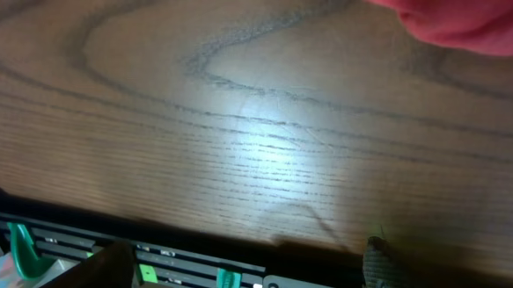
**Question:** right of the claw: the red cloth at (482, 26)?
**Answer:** Yes

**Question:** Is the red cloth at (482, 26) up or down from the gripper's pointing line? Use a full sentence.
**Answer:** In the gripper's own frame, the vertical direction toward the red cloth at (482, 26) is up.

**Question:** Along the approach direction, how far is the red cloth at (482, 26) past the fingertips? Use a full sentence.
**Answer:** Along the gripper's pointing direction, the red cloth at (482, 26) lies ahead of the fingertips by 3.1 inches.

